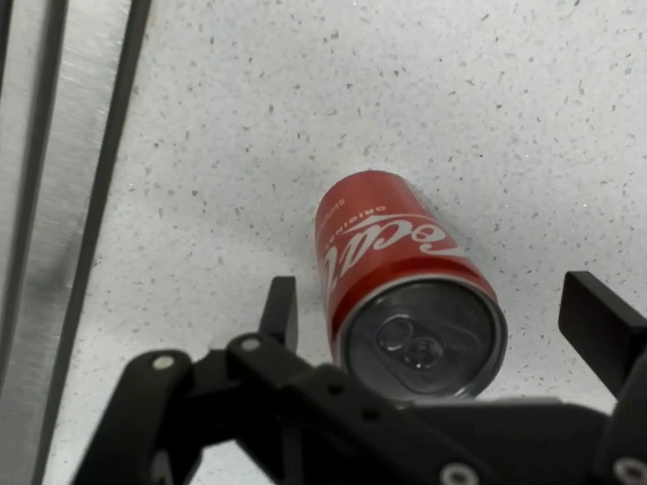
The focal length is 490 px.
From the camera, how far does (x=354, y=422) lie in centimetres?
8.4

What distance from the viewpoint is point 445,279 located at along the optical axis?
14.7cm

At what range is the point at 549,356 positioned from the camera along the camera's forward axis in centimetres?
28.8

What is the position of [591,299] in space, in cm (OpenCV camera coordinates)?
(7.7, 1.6, 14.0)

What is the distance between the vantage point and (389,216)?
0.182 meters

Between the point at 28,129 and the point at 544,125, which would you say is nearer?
the point at 28,129

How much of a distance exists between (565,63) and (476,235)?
8.9cm

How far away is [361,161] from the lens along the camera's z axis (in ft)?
0.770

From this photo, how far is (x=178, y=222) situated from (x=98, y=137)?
51mm

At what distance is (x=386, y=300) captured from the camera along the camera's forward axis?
0.149 m

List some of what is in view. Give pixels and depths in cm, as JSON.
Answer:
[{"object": "can", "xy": [409, 283], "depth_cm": 14.7}]

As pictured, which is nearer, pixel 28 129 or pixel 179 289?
pixel 28 129

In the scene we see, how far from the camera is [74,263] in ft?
0.762

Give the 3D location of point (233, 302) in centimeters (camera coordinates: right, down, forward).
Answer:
(-4.7, 3.1, 25.9)

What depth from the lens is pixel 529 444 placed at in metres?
0.086

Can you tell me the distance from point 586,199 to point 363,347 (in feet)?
0.537

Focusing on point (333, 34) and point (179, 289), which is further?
point (179, 289)

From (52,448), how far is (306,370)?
256mm
